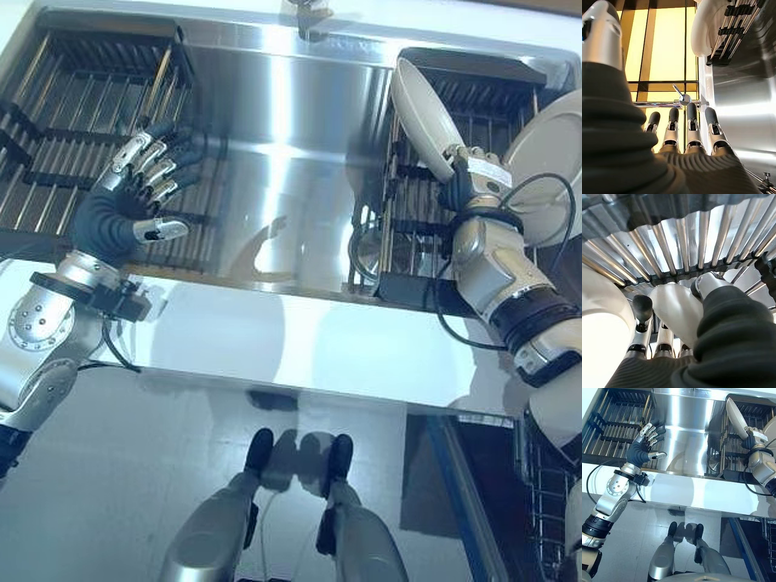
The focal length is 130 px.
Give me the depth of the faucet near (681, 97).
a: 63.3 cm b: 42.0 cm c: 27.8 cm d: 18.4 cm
b
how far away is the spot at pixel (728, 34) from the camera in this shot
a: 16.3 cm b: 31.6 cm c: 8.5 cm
b
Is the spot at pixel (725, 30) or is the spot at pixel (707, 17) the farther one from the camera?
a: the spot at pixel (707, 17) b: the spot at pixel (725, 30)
b
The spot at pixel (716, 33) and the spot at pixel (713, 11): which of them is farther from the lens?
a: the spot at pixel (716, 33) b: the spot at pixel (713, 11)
a
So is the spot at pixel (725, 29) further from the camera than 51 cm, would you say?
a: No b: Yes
a
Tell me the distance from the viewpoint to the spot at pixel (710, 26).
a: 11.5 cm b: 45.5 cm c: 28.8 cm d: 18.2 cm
c
